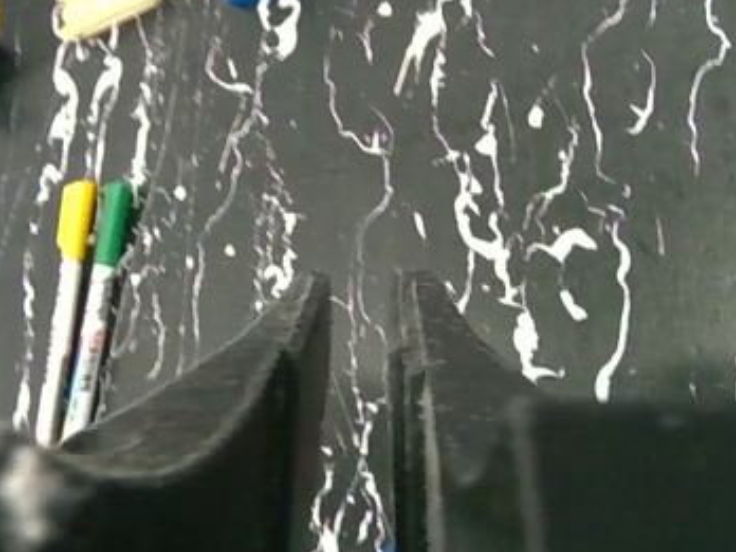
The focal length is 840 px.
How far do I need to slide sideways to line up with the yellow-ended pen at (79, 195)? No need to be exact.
left by 0.16 m

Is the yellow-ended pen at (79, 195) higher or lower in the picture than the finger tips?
higher

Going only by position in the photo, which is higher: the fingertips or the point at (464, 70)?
the point at (464, 70)

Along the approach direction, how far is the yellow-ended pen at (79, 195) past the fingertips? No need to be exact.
approx. 0.19 m

